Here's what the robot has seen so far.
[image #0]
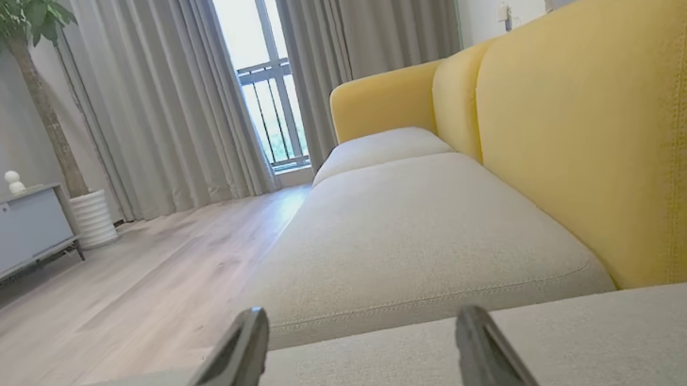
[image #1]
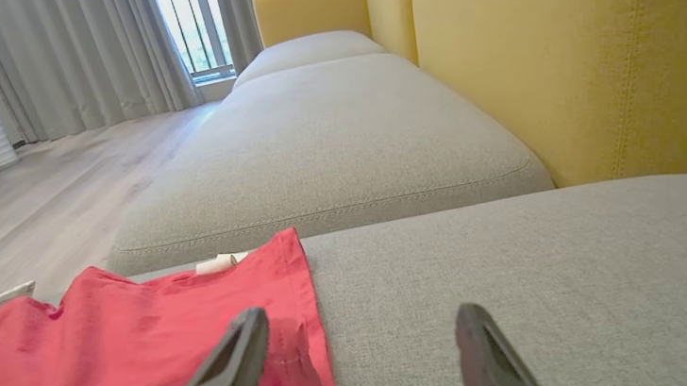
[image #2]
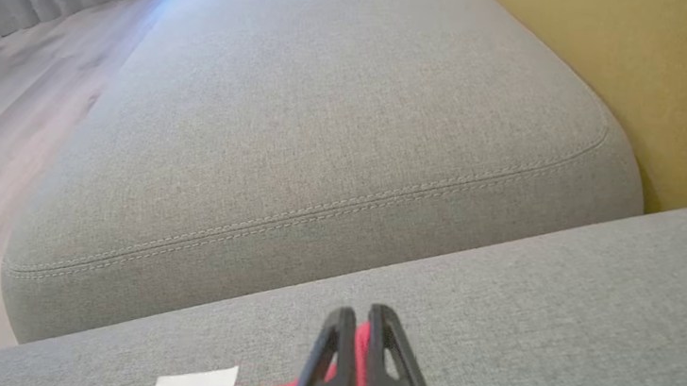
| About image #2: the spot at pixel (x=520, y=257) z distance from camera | 0.24 metres |
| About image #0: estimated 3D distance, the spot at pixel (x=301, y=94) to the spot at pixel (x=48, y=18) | 1.63 metres |
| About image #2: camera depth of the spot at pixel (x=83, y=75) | 2.04 metres |
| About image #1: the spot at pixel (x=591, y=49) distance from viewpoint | 0.50 metres |
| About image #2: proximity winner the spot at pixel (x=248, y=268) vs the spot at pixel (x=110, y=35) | the spot at pixel (x=248, y=268) |
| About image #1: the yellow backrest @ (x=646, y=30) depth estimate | 0.45 metres |
